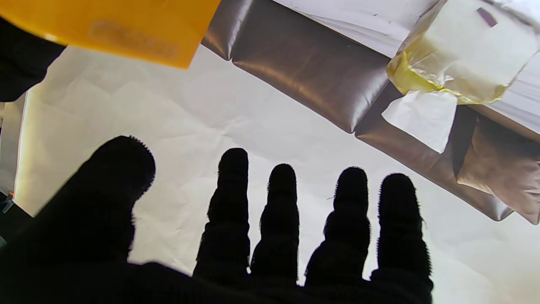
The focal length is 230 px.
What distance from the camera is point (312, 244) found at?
677 millimetres

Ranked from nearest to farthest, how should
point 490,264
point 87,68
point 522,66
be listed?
point 522,66, point 490,264, point 87,68

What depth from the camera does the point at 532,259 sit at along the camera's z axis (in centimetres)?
53.5

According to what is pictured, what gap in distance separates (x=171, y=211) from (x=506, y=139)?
0.932 m

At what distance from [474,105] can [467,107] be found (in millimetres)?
15

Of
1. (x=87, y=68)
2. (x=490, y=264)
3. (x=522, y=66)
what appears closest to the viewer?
(x=522, y=66)

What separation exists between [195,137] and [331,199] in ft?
1.442

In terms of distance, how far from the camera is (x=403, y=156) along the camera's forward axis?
56.9cm

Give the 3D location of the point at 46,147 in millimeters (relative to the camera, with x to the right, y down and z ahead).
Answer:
(-850, -33, 872)

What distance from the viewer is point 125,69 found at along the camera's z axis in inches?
28.21

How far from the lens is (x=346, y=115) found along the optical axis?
58.3cm

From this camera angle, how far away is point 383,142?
22.60 inches

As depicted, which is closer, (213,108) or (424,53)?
(424,53)

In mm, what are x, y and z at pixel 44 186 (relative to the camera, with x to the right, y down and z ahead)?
(-912, 124, 926)

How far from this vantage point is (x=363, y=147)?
1.933ft

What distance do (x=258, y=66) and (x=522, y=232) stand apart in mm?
759

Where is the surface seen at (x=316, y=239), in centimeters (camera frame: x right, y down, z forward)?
(14.2, 24.2, 67.1)

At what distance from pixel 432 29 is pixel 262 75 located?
0.451 meters

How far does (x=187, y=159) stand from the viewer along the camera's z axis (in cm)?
72.5

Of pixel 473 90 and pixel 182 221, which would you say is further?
pixel 182 221

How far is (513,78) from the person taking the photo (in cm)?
19.8

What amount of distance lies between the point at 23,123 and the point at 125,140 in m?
1.216

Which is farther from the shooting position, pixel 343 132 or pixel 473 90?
pixel 343 132
